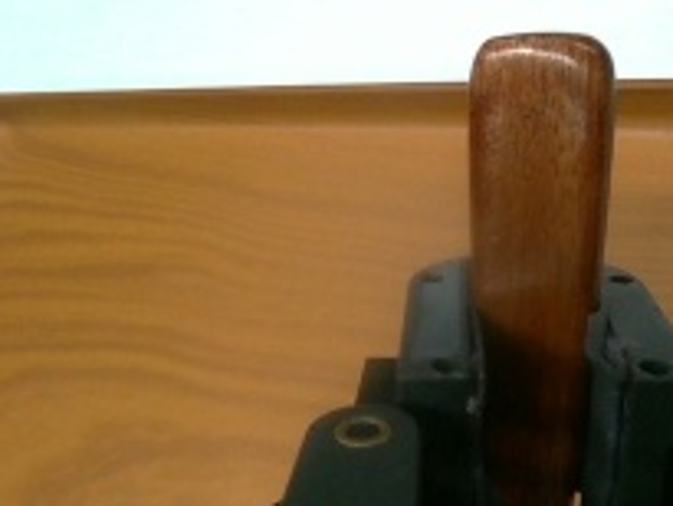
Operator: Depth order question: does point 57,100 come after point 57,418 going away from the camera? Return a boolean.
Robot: True
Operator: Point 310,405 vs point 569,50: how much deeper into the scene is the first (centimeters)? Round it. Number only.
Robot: 12
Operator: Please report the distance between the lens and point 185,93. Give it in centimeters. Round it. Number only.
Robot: 26
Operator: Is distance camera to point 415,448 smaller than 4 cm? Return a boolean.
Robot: False
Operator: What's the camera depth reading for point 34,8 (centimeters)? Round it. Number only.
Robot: 36
